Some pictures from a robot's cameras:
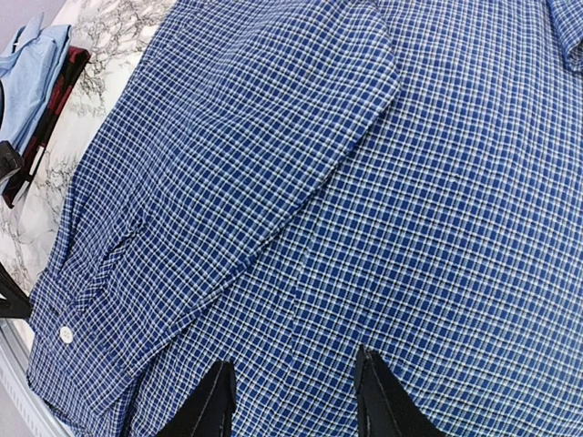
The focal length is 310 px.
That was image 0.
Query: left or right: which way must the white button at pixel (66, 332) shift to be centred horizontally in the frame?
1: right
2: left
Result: 1
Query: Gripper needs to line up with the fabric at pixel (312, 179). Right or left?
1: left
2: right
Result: 2
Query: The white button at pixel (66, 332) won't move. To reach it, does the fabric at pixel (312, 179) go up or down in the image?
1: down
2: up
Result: 1
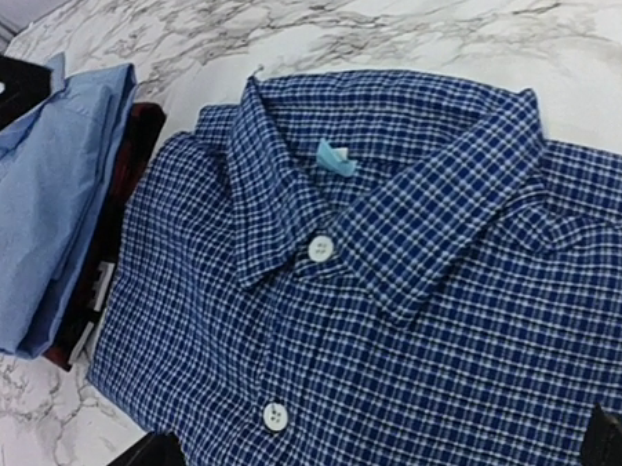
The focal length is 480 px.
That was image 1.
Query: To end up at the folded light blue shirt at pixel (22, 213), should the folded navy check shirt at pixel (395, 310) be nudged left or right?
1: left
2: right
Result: 1
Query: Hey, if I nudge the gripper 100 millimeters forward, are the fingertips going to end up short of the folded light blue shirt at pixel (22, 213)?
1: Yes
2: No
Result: 1
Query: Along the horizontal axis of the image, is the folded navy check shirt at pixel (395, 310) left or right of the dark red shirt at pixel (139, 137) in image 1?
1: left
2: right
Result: 2
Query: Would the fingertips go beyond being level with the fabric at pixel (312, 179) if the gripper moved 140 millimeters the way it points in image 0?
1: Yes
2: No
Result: 1
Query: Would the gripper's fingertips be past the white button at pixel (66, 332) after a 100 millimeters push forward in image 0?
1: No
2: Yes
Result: 2
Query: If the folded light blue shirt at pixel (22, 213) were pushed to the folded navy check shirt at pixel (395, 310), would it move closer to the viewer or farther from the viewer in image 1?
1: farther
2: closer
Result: 2
